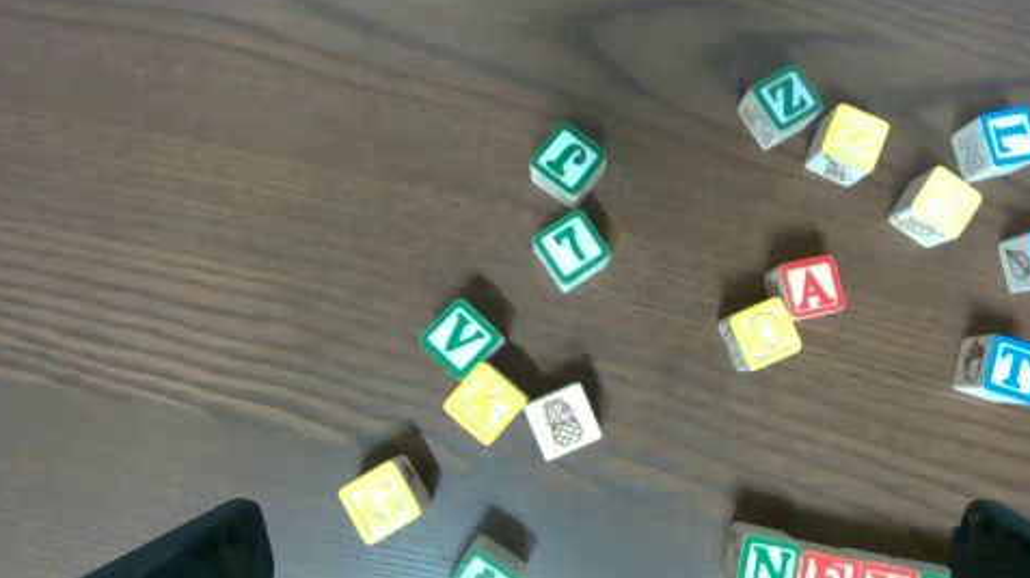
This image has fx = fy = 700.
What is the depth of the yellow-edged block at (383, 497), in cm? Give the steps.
Real size ~ 2.9 cm
Opposite edges: (369, 473), (400, 525)
Size in the image = sqrt((400 - 369)**2 + (525 - 473)**2) = 61 px
Depth = focal length * real size / size in the image = 700 * 2.9 / 61 = 33.3 cm
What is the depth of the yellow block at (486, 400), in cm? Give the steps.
Real size ~ 3.0 cm
Opposite edges: (464, 426), (506, 379)
Size in the image = sqrt((506 - 464)**2 + (426 - 379)**2) = 63 px
Depth = focal length * real size / size in the image = 700 * 3.0 / 63 = 33.3 cm
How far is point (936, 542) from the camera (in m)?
0.378
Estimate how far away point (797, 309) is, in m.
0.359
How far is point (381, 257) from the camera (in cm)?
38.0
